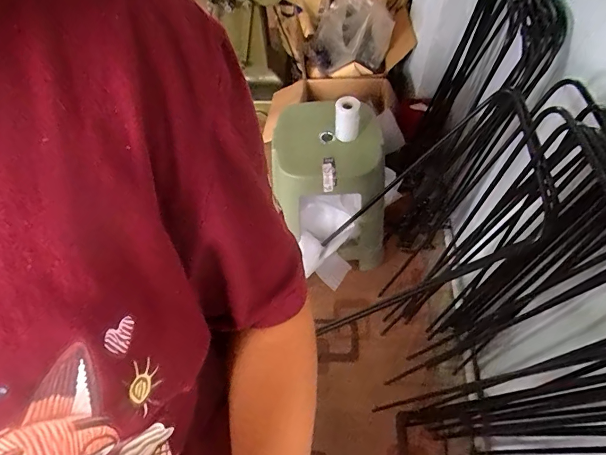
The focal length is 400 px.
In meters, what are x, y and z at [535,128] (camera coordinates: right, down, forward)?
(0.358, -0.152, 0.613)

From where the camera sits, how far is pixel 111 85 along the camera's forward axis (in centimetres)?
15.4

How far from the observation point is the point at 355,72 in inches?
58.23

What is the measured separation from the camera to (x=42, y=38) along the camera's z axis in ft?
0.45

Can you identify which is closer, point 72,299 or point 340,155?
point 72,299

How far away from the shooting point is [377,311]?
4.246ft

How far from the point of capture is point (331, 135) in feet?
3.51

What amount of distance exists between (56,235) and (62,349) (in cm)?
4.5

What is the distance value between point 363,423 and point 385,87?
109.0 centimetres

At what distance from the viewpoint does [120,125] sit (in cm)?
16.0

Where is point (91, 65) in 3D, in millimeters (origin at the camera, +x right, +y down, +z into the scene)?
(-78, -60, 148)

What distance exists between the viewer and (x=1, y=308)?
5.57 inches

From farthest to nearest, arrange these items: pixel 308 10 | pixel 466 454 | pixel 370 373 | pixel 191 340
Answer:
pixel 308 10 > pixel 370 373 > pixel 466 454 > pixel 191 340

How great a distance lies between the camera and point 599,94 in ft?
2.03

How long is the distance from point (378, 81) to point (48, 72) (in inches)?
54.75

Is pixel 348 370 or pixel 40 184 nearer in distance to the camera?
pixel 40 184

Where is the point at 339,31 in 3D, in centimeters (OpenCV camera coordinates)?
(13.4, -72.2, 146.3)

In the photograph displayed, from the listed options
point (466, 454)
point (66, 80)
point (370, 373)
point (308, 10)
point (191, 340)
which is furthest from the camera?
point (308, 10)

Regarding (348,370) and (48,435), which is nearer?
(48,435)

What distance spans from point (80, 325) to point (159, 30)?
0.408 feet

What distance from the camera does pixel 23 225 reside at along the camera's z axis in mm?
142

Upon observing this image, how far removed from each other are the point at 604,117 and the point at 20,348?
2.141 feet

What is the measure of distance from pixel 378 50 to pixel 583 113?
102.3cm
